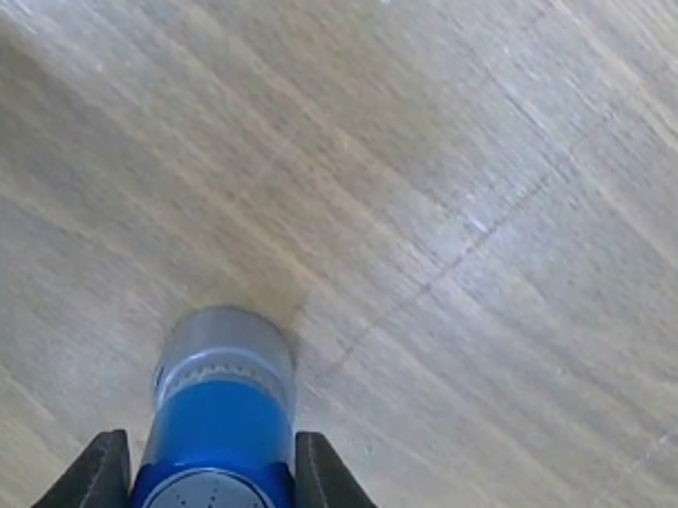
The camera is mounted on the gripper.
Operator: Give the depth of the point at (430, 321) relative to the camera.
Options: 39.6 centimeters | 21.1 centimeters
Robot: 21.1 centimeters
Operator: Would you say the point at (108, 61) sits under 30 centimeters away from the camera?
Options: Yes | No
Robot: Yes
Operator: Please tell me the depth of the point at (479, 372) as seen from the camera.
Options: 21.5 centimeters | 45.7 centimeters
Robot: 21.5 centimeters
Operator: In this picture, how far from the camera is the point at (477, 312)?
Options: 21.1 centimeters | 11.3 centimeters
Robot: 21.1 centimeters
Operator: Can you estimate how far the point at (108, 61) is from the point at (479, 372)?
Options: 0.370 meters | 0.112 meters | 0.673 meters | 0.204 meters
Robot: 0.112 meters
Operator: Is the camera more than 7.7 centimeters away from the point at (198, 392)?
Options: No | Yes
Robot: Yes
